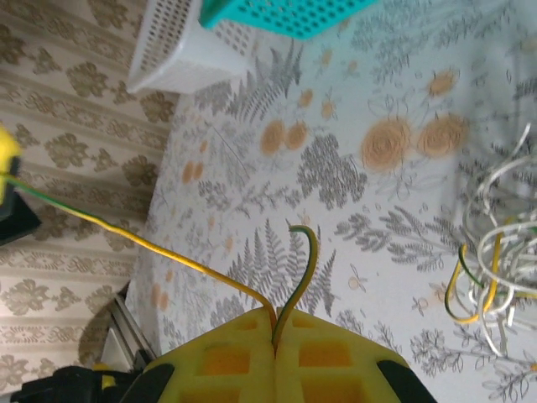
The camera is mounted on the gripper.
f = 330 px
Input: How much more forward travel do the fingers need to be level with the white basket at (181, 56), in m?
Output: ~0.325 m
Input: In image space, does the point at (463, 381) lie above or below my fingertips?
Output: Below
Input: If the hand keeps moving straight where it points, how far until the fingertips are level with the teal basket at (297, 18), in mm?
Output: ~272 mm
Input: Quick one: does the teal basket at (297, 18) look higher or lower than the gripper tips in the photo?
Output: Higher
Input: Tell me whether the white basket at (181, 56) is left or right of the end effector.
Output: Left
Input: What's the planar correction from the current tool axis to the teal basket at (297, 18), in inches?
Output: Right by 1.0 in; up by 3.8 in
